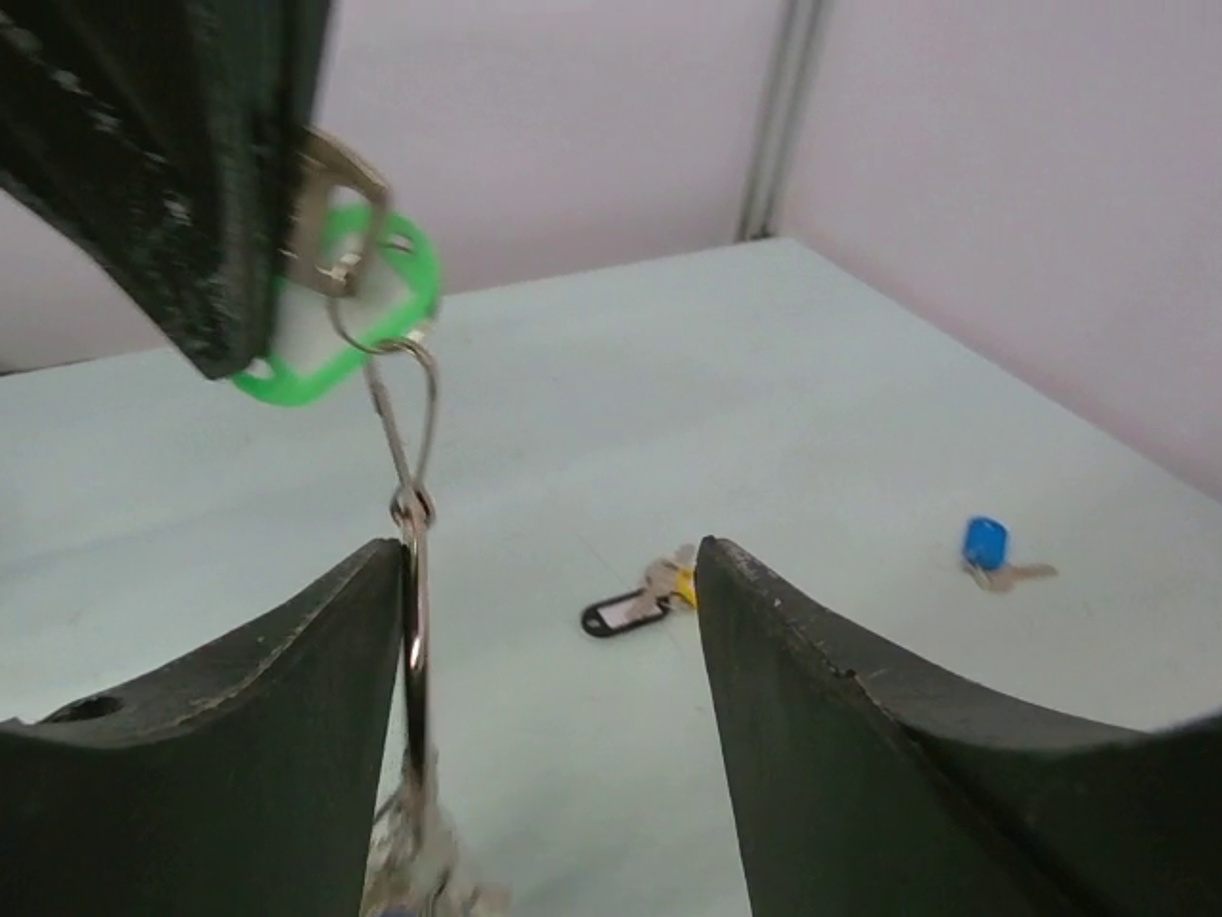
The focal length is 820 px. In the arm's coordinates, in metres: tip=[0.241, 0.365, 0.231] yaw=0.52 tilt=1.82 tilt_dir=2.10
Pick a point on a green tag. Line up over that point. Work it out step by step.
Green tag: pixel (312, 358)
Going straight down, the gripper lands: below the image
Offset right in the image ~ -0.041 m
Offset up in the image ~ 0.012 m
Image right, in the arm's axes = (cos(yaw), sin(yaw)) = (cos(0.52), sin(0.52)) = (0.868, 0.497)
Image up, in the arm's axes = (-sin(yaw), cos(yaw)) = (-0.497, 0.868)
Move = offset right * image right + offset up * image up = -0.041 * (0.868, 0.497) + 0.012 * (-0.497, 0.868) = (-0.042, -0.010) m
New position = tip + move = (0.241, 0.365) + (-0.042, -0.010) = (0.199, 0.355) m
Length of the move = sqrt((-0.042)**2 + (-0.010)**2) = 0.043 m
Already lined up (within 0.02 m)? 0.043 >= 0.02, so no
